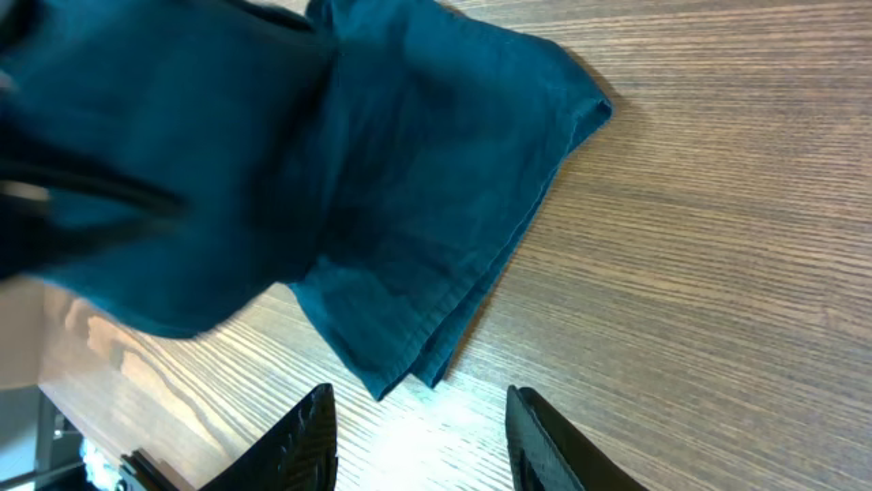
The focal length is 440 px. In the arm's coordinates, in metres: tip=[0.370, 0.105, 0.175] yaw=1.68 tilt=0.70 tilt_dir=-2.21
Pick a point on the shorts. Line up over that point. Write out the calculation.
Shorts: pixel (409, 273)
Spot straight below the gripper: (603, 312)
Error right in the picture ≈ -0.135 m
Error up in the picture ≈ 0.020 m
Picture right, in the arm's axes = (cos(yaw), sin(yaw)) = (cos(1.68), sin(1.68)) = (-0.109, 0.994)
Picture up, in the arm's axes = (-sin(yaw), cos(yaw)) = (-0.994, -0.109)
Move = error right * picture right + error up * picture up = -0.135 * (-0.109, 0.994) + 0.020 * (-0.994, -0.109) = (-0.005, -0.136) m
Target = tip + move = (0.370, 0.105) + (-0.005, -0.136) = (0.365, -0.031) m
Distance to move = sqrt((-0.005)^2 + (-0.136)^2) = 0.136 m
Already lined up (within 0.02 m)? 0.136 >= 0.02, so no
